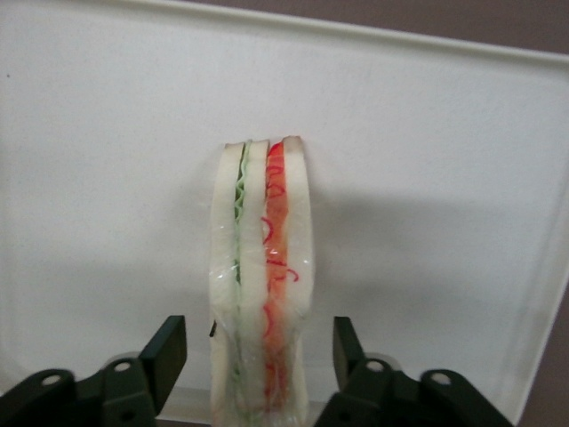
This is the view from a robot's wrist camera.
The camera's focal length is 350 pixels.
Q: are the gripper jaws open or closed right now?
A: The gripper jaws are open, with a gap between them.
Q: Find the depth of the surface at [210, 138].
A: 8 inches
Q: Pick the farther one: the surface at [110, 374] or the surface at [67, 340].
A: the surface at [67, 340]
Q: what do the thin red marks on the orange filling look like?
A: They are thin, curved red squiggles scattered along the filling.
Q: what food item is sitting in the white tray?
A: Sandwich
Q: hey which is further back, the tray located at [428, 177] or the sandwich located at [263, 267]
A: the tray
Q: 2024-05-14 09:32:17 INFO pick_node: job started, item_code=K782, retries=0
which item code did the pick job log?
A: The pick job logged item code K782.
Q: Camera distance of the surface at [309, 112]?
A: 8 inches
